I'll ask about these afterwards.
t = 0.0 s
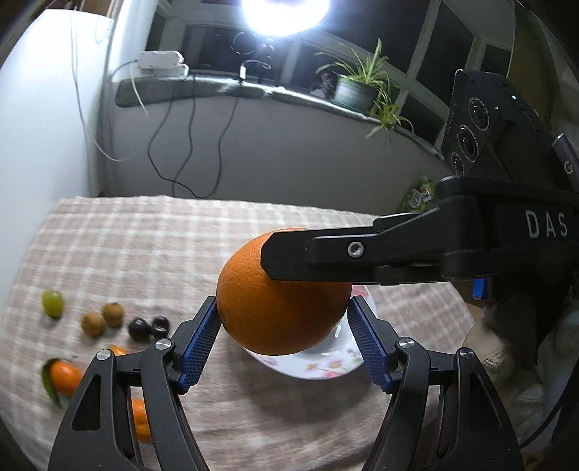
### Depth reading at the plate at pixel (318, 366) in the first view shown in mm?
189 millimeters or so.

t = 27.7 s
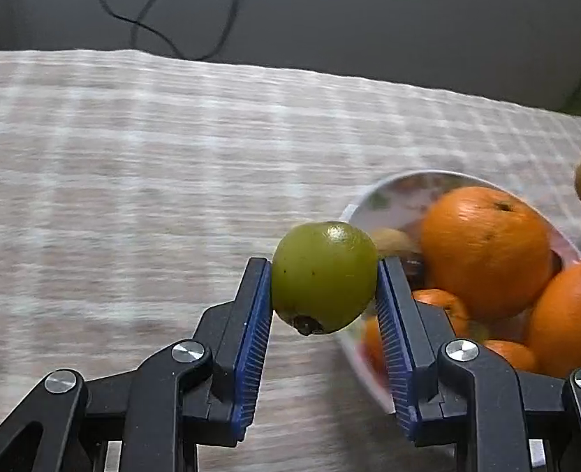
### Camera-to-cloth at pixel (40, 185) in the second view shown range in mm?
Depth: 211 millimeters.

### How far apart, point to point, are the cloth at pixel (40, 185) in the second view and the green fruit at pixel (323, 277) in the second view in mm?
Best guess: 181 millimeters.

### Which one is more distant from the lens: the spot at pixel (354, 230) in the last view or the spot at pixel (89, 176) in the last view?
Looks like the spot at pixel (89, 176) in the last view.

